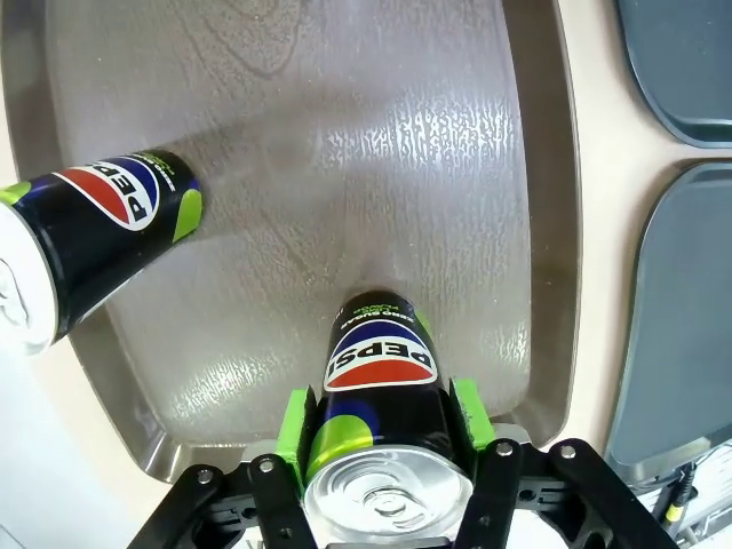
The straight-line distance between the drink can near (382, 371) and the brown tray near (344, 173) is 10 cm.
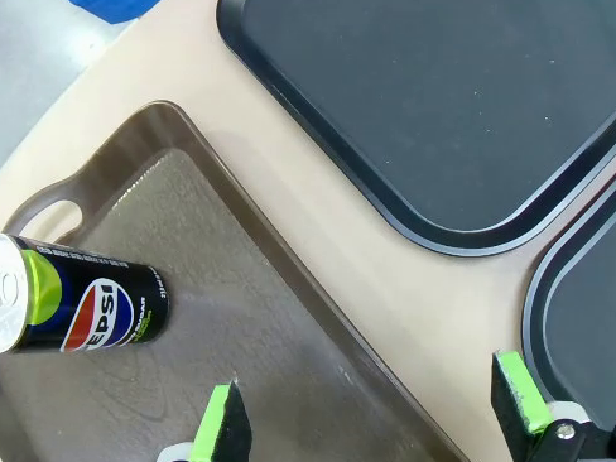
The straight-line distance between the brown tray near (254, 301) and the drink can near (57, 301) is 11 cm.
